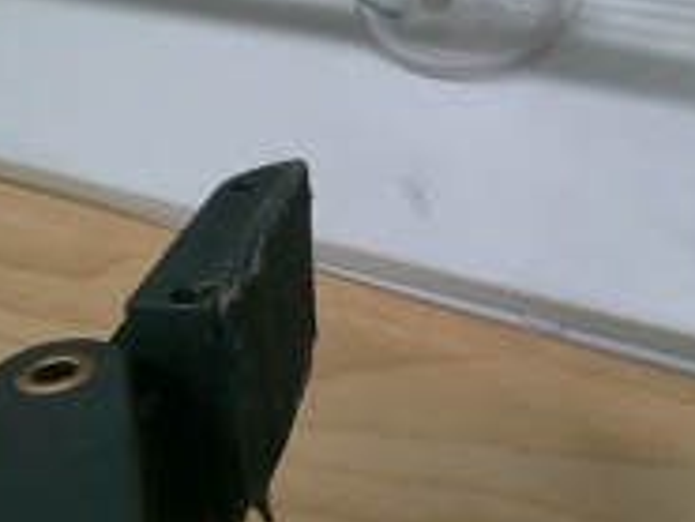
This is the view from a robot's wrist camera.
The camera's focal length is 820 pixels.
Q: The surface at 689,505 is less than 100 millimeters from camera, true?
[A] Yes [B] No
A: [B]
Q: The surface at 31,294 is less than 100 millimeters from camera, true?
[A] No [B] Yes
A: [A]
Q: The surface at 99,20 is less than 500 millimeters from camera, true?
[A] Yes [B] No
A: [A]
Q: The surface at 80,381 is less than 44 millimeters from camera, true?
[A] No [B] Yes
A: [A]
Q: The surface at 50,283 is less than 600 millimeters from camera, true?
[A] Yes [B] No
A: [A]
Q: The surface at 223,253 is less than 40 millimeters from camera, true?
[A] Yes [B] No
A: [B]
